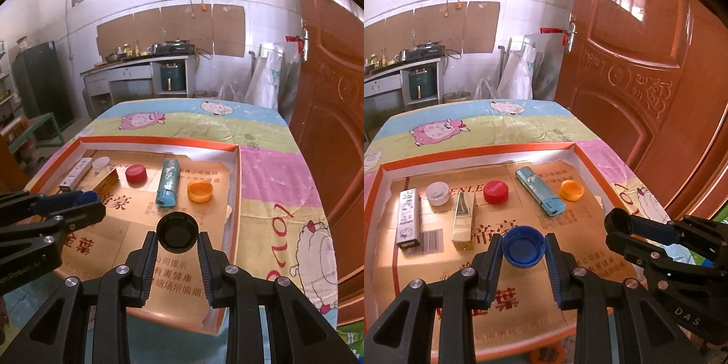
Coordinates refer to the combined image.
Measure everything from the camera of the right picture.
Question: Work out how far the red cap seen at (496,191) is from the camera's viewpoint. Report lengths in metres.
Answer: 0.20 metres.

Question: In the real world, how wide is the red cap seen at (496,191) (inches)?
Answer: 1 inch.

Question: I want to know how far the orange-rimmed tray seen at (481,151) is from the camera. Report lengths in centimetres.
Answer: 23 centimetres.

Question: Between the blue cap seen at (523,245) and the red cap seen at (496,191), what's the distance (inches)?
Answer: 4 inches.

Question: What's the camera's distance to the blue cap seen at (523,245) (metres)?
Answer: 0.12 metres.

